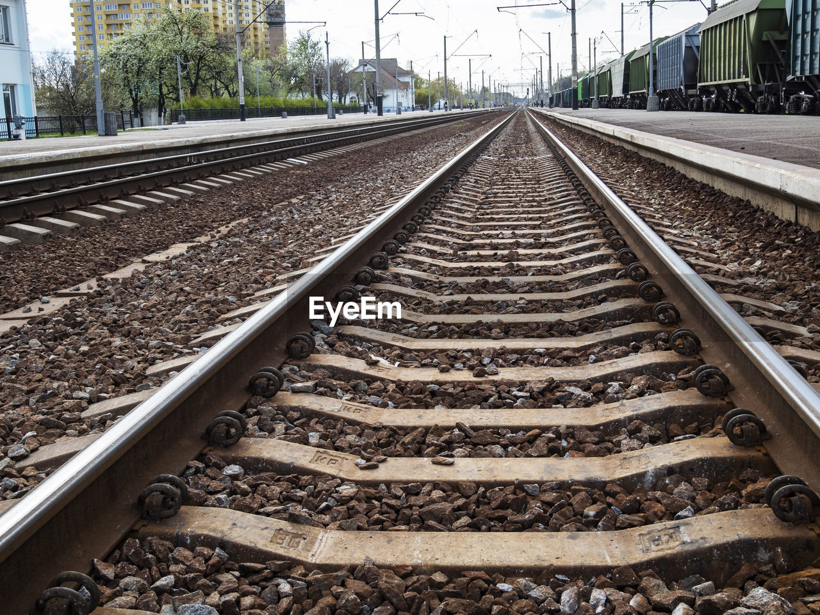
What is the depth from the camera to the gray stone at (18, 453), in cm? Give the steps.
Edge pixels: (7, 452), (30, 452)
Actual size across the line of sight ≈ 7.8 cm
Apparent size = 30 - 7 = 23 px
Focal length ≈ 800 px
Depth = focal length × actual size / apparent size = 800 × 7.8 / 23 = 271.3 cm
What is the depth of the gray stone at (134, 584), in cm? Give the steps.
Edge pixels: (119, 581), (149, 587)
Actual size across the line of sight ≈ 7.4 cm
Apparent size = √((149 - 119)² + (587 - 581)²) = 31 px
Depth = focal length × actual size / apparent size = 800 × 7.4 / 31 = 191.0 cm
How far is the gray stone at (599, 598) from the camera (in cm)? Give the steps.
Edge pixels: (601, 589), (596, 612)
Actual size across the line of sight ≈ 5.6 cm
Apparent size = √((601 - 596)² + (612 - 589)²) = 24 px
Depth = focal length × actual size / apparent size = 800 × 5.6 / 24 = 186.7 cm
